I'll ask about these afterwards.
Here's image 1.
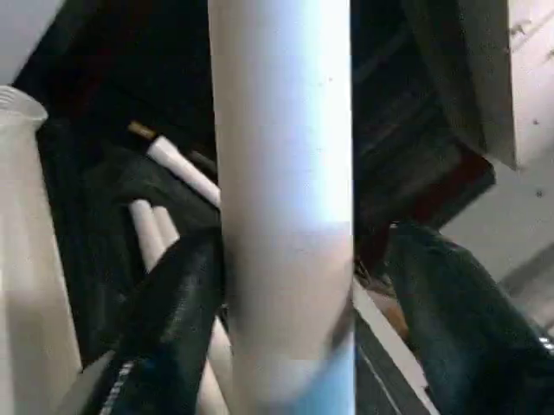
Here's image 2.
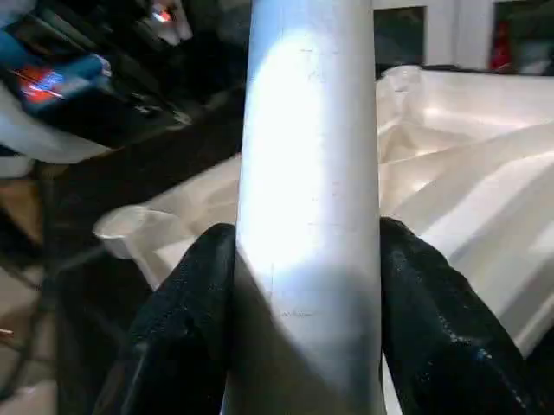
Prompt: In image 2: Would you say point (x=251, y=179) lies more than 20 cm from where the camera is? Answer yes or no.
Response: No.

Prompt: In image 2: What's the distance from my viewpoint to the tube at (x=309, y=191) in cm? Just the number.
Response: 8.5

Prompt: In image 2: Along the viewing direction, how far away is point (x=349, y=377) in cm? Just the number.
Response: 7.5

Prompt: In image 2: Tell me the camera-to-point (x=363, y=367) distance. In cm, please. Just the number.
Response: 7.8

